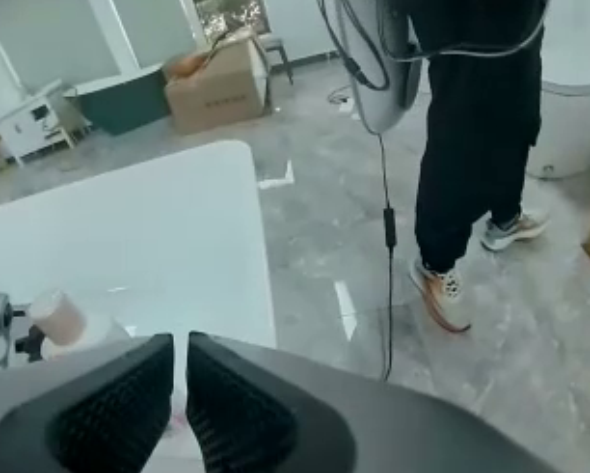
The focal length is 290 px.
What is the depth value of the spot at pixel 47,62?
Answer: 2194 millimeters
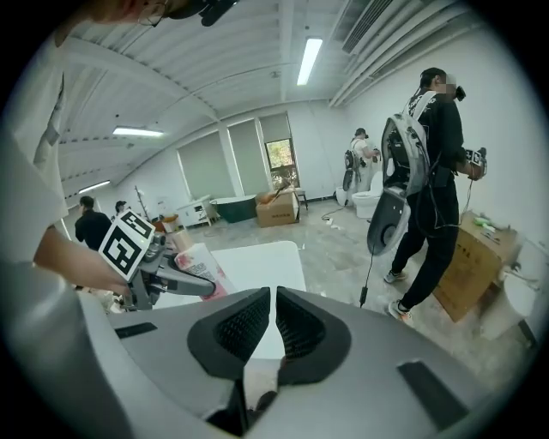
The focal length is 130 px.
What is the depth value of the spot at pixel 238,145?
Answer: 3113 millimeters
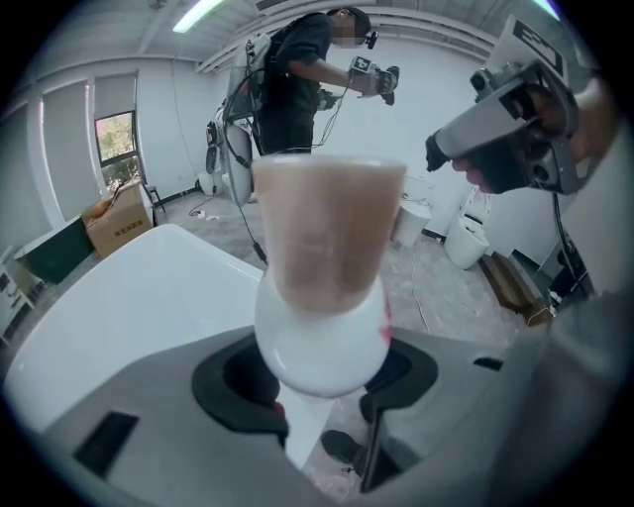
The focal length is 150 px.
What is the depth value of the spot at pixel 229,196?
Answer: 2275 millimeters
